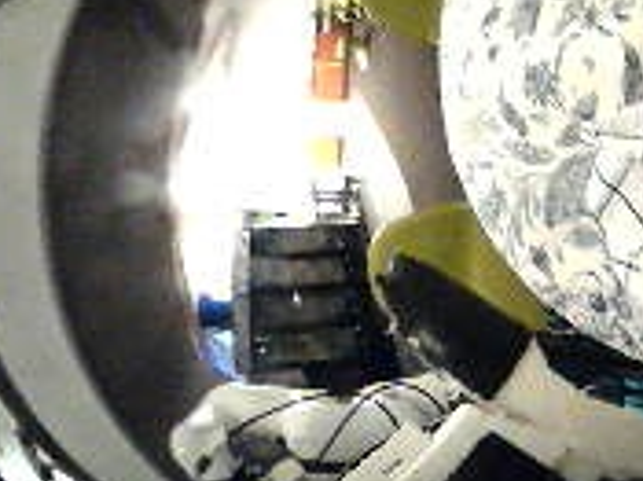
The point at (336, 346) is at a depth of 3.97 metres.
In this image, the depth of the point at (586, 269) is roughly 0.24 metres.
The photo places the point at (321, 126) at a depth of 4.65 metres.
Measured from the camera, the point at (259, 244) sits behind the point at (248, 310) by 0.66 metres.
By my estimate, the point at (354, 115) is 4.66 metres from the camera.
